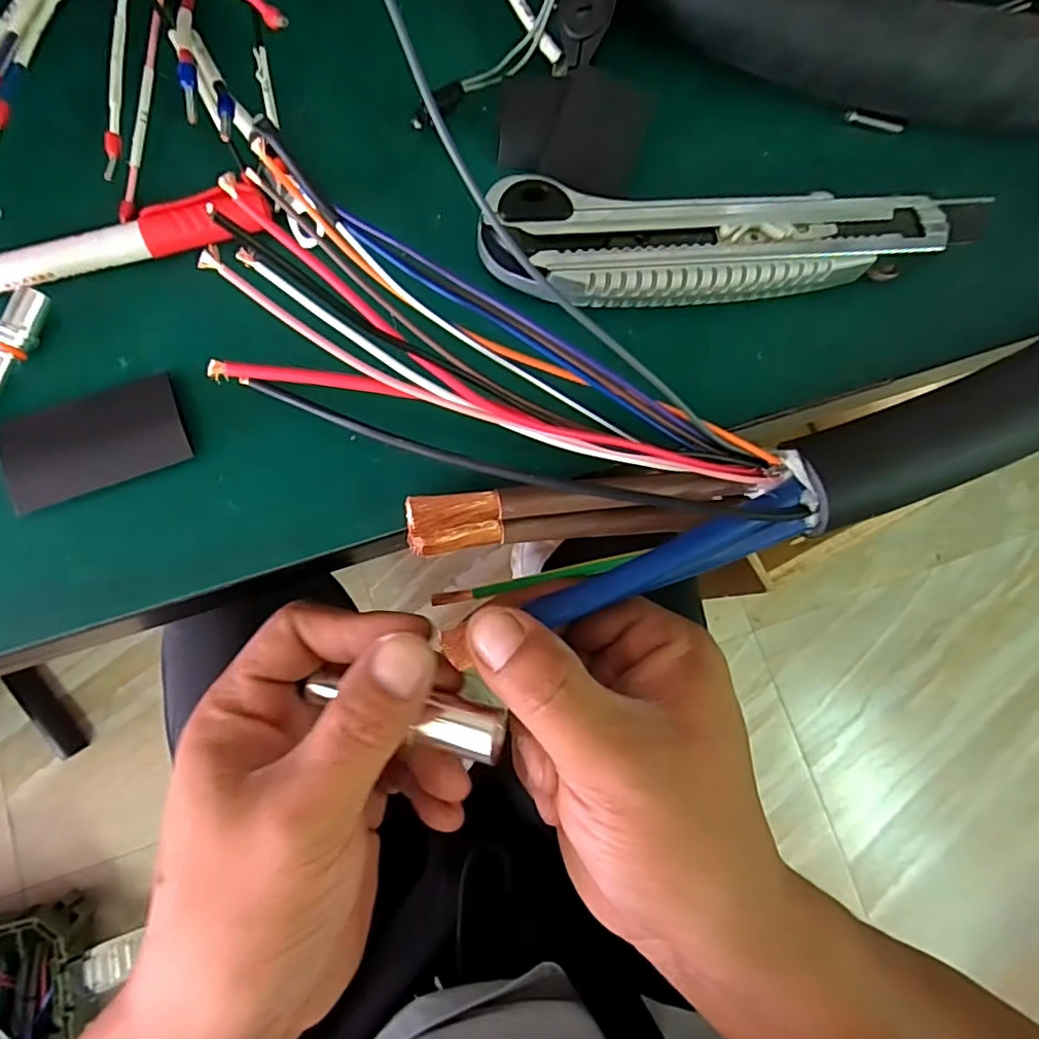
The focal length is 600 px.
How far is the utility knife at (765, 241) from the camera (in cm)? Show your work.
Edges: (486, 197), (985, 221)
True size parallel to the image plane ≈ 16.5 cm
Size in pixels = sqrt((985 - 486)^2 + (221 - 197)^2) = 500 px
Distance from the camera = focal length * true size / size in pixels = 600 * 16.5 / 500 = 19.8 cm
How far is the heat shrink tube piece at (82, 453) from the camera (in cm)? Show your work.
Edges: (2, 472), (181, 414)
True size parallel to the image plane ≈ 5.6 cm
Size in pixels = sqrt((181 - 2)^2 + (472 - 414)^2) = 188 px
Distance from the camera = focal length * true size / size in pixels = 600 * 5.6 / 188 = 17.9 cm
